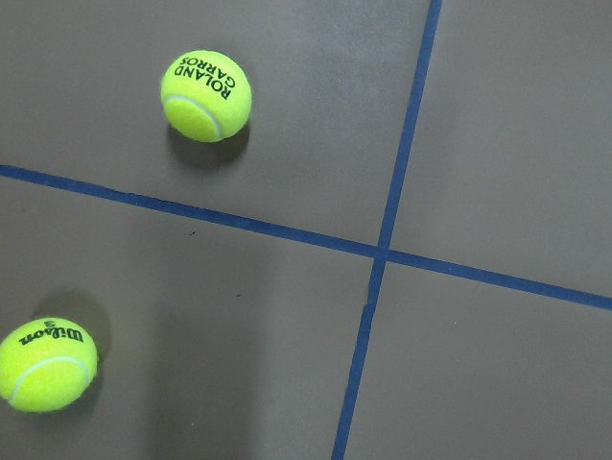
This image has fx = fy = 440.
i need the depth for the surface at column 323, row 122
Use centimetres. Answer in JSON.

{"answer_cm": 37.7}

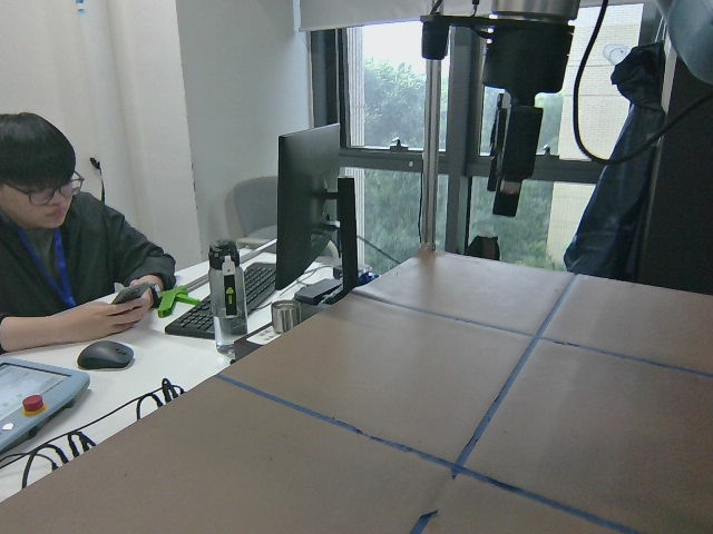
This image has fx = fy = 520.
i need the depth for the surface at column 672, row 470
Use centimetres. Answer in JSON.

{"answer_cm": 60.3}

